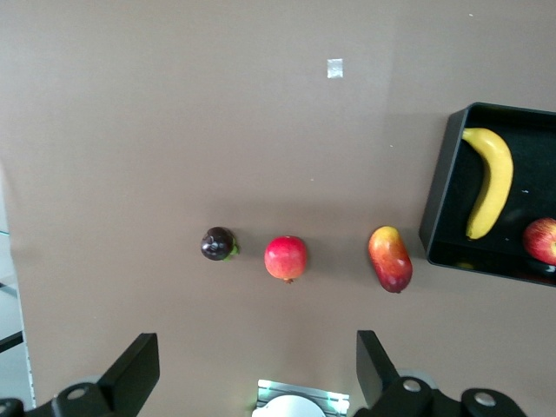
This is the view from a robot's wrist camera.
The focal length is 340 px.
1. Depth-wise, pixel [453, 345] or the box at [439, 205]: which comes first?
It's the box at [439, 205].
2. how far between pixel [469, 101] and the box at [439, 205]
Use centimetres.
Roughly 18.2 cm in a straight line.
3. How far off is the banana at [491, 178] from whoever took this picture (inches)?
I'd estimate 20.7 in.
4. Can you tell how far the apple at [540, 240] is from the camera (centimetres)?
About 52.1 cm from the camera.
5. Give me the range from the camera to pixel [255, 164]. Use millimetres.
About 617 mm.
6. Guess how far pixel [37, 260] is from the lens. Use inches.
29.4 in, roughly.
